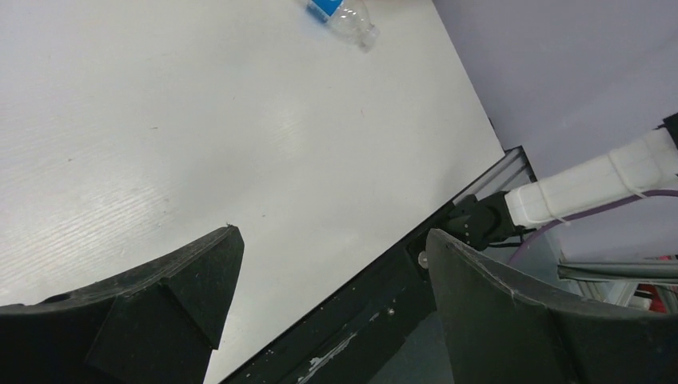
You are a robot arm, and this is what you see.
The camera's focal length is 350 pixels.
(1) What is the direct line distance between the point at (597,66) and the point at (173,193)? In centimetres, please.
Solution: 71.8
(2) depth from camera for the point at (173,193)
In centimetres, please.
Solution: 41.5
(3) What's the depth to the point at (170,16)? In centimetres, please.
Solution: 44.3
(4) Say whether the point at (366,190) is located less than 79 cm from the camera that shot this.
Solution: yes
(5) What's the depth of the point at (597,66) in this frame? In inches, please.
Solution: 23.9
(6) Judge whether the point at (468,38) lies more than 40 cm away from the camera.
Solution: yes
